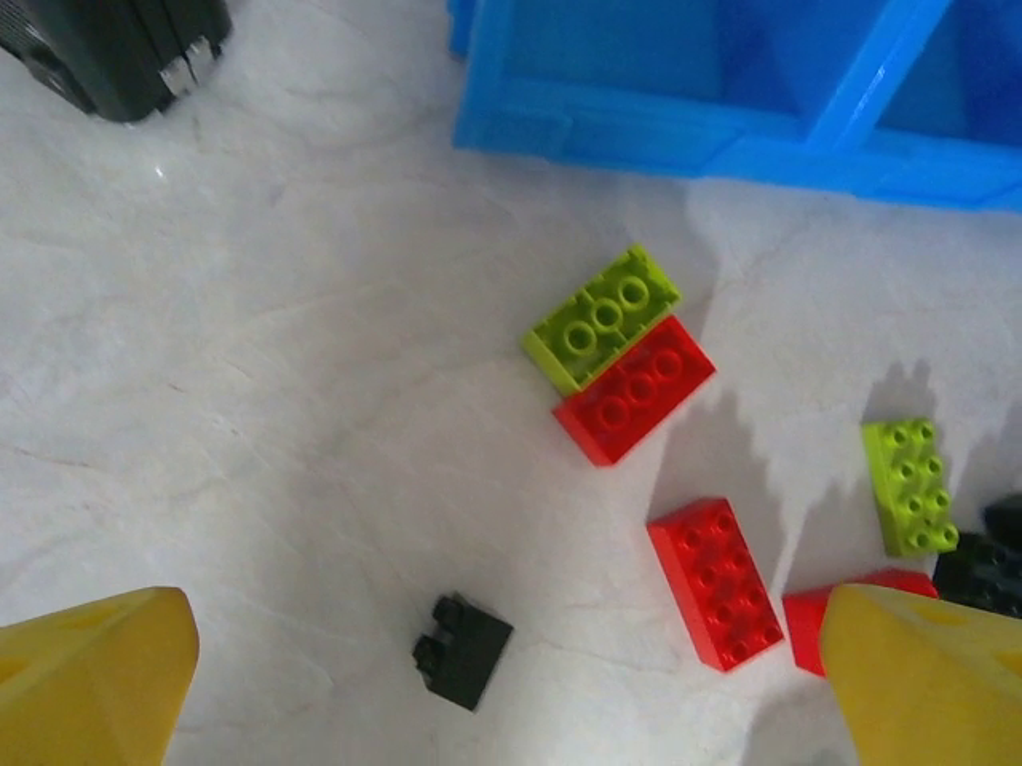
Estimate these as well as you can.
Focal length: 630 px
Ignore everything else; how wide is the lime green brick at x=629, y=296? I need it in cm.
Roughly 3.1 cm.
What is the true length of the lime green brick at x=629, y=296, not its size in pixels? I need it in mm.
Roughly 67 mm.
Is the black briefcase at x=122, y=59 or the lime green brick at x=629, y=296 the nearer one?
The black briefcase.
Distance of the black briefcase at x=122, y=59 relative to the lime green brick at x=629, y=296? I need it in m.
Roughly 0.202 m.
